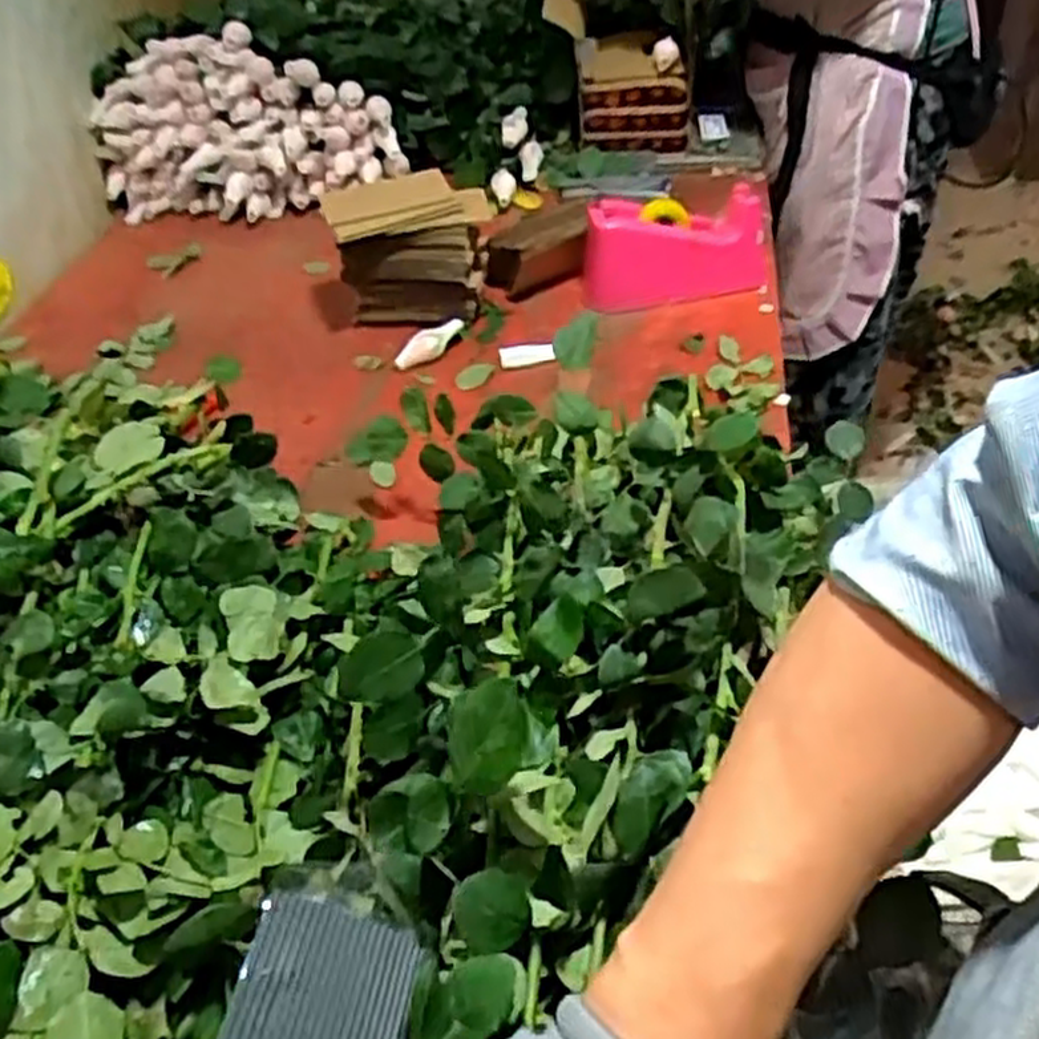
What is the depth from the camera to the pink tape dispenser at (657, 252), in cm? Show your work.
Edge pixels: (584, 259), (767, 236)
Physical size parallel to the image plane ≈ 21.4 cm
Size in pixels = √((767 − 584)² + (259 − 236)²) = 184 px
Focal length ≈ 980 px
Depth = focal length × physical size / size in pixels = 980 × 21.4 / 184 = 114.0 cm
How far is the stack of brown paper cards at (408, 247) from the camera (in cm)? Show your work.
Edge pixels: (322, 211), (494, 211)
Physical size parallel to the image plane ≈ 19.2 cm
Size in pixels = 494 − 322 = 172 px
Depth = focal length × physical size / size in pixels = 980 × 19.2 / 172 = 109.4 cm
